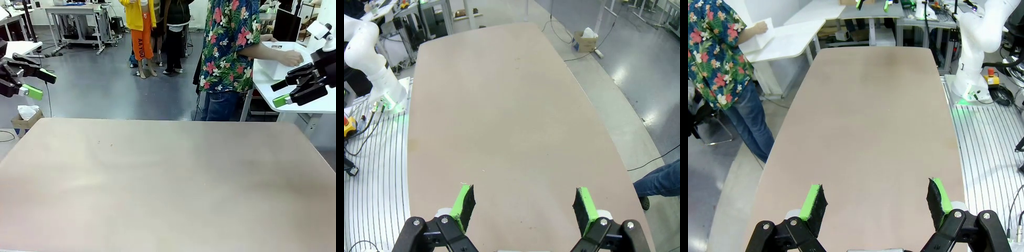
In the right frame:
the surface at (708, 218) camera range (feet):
4.3
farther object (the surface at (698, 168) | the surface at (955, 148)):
surface at (698, 168)
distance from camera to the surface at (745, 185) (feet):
5.0
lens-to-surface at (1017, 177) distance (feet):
1.8
